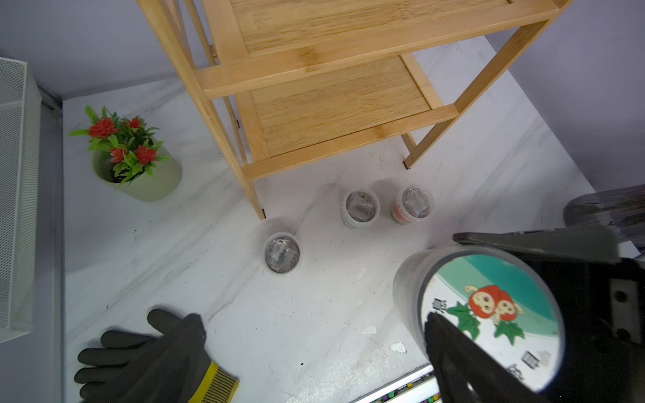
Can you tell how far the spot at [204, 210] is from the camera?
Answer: 452 millimeters
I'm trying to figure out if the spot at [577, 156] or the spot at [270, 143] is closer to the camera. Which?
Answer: the spot at [270, 143]
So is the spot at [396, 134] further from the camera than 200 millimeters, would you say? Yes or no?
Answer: yes
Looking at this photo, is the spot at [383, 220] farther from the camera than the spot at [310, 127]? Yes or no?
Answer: yes
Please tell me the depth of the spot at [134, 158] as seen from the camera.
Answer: 345 millimeters
